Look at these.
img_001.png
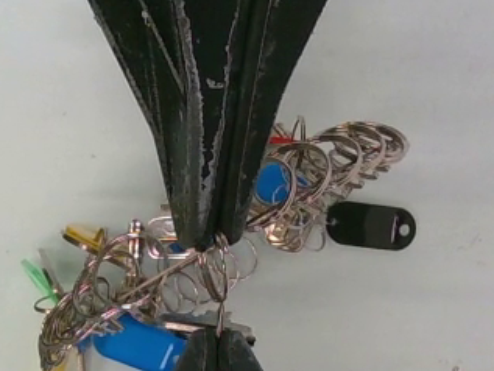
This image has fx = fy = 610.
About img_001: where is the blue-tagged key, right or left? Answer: Left
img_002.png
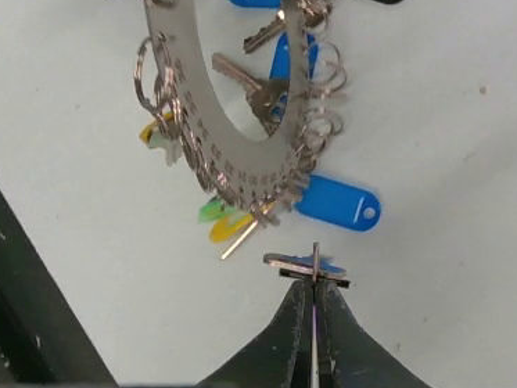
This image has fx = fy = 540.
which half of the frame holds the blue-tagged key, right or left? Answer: Right
